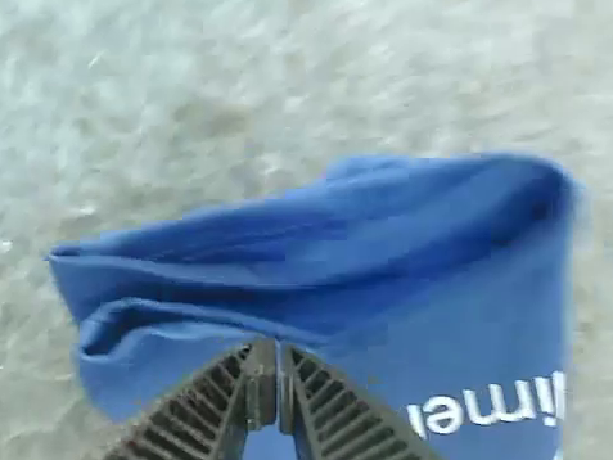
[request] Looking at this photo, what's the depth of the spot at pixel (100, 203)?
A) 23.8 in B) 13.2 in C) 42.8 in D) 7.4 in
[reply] D) 7.4 in
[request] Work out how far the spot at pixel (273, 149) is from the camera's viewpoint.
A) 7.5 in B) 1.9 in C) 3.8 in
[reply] A) 7.5 in
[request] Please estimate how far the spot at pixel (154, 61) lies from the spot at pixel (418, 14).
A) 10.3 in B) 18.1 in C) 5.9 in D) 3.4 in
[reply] D) 3.4 in
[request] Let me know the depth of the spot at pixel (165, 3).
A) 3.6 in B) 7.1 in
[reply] B) 7.1 in
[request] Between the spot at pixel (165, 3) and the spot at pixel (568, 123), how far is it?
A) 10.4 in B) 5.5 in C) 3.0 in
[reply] B) 5.5 in
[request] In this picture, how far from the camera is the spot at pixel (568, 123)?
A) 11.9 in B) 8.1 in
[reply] B) 8.1 in
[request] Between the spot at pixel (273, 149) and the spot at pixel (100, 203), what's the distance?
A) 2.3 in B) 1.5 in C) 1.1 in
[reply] A) 2.3 in
